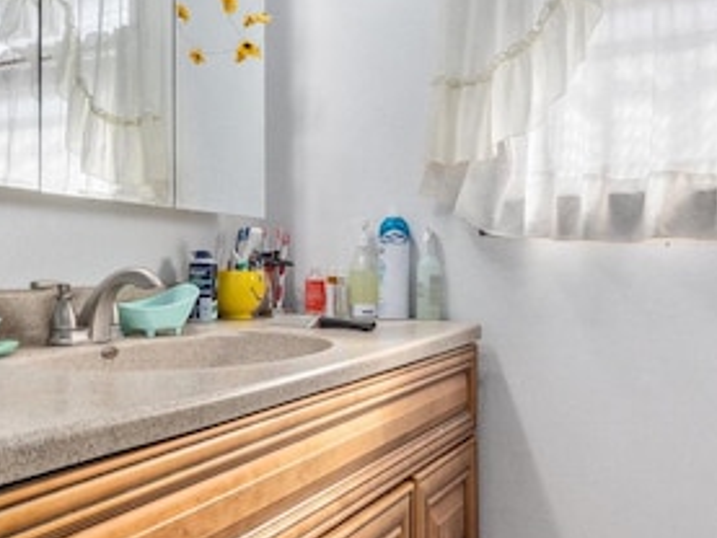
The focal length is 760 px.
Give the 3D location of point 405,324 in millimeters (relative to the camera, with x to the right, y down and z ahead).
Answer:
(85, 107, 1446)

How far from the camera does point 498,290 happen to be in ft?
4.97

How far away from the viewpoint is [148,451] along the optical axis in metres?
0.62

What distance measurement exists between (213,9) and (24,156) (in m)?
0.61

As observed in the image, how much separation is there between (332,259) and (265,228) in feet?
0.56

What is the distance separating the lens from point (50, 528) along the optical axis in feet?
1.70

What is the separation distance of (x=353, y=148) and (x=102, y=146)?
1.89ft

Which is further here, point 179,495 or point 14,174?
point 14,174

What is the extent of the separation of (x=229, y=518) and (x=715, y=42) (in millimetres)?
1107

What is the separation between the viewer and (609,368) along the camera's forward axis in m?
1.43

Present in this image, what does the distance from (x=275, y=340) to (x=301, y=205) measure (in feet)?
1.66

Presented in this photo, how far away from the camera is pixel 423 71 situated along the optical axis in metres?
1.59

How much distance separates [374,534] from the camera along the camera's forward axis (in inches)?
41.0

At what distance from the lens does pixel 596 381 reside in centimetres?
144

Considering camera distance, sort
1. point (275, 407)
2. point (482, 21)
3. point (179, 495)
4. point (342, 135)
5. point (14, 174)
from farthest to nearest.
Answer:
1. point (342, 135)
2. point (482, 21)
3. point (14, 174)
4. point (275, 407)
5. point (179, 495)

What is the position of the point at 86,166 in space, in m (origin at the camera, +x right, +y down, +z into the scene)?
(-0.45, -0.17, 1.23)

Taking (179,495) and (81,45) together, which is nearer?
(179,495)

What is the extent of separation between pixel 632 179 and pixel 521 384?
44 cm

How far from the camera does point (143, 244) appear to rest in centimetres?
144

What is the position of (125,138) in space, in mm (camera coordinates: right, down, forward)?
(-412, -229, 1318)

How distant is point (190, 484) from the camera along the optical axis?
2.17 feet

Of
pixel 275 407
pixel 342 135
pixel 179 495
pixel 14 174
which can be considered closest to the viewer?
pixel 179 495
